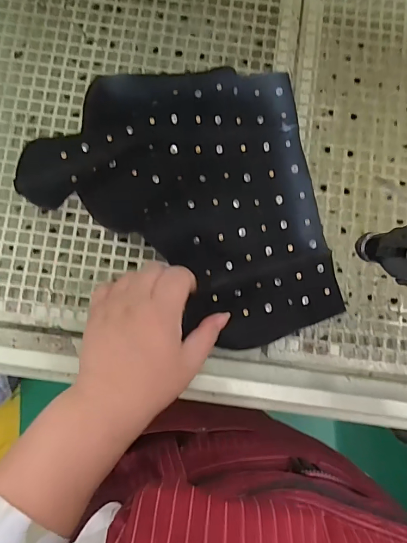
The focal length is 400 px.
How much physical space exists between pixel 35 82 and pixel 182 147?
6.46 inches

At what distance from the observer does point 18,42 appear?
1.336ft

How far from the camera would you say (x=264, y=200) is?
39.2cm

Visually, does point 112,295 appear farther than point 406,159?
No

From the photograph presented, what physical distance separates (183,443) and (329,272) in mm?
208

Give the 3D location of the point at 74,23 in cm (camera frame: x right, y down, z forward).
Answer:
(-13.3, -25.6, 41.1)

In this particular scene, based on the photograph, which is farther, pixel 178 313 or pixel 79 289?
pixel 79 289

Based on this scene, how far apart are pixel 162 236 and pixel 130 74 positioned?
176 millimetres

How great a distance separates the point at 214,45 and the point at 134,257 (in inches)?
9.30

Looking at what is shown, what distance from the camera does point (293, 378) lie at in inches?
14.74

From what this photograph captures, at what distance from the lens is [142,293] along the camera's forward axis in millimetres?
290

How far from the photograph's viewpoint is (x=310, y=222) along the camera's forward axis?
0.39 m

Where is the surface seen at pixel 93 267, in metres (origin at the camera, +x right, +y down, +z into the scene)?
(-0.106, -0.004, 0.384)

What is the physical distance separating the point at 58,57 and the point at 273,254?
0.971ft

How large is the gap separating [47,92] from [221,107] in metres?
0.18

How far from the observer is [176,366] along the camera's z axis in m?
0.29

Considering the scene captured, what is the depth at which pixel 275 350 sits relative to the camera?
0.38 metres

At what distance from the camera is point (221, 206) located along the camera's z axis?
0.38 m

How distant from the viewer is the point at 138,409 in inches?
10.59

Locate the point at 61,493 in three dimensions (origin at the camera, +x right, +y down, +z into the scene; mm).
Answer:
(-86, 134, 239)

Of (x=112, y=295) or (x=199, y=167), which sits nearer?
(x=112, y=295)
